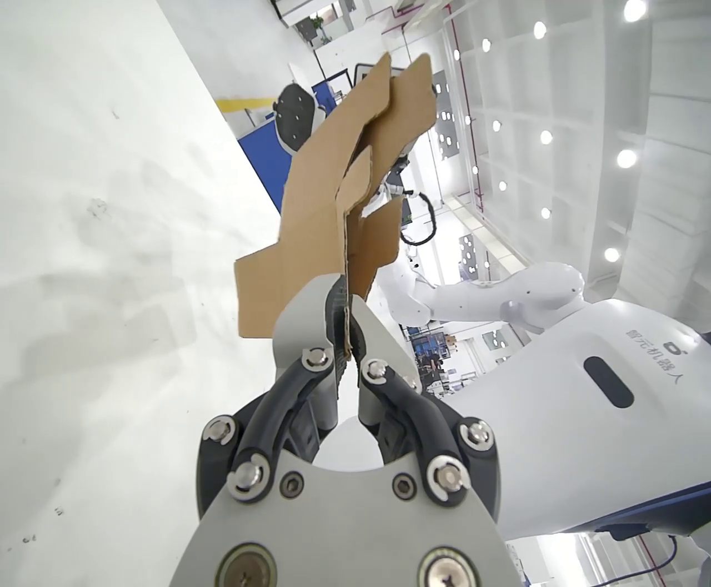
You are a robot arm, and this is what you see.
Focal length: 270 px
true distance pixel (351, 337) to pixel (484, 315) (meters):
0.531
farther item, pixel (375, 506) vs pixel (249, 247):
pixel (249, 247)
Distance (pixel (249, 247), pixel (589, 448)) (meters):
0.558
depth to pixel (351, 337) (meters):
0.115
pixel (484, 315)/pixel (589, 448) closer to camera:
pixel (589, 448)
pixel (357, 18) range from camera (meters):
5.476
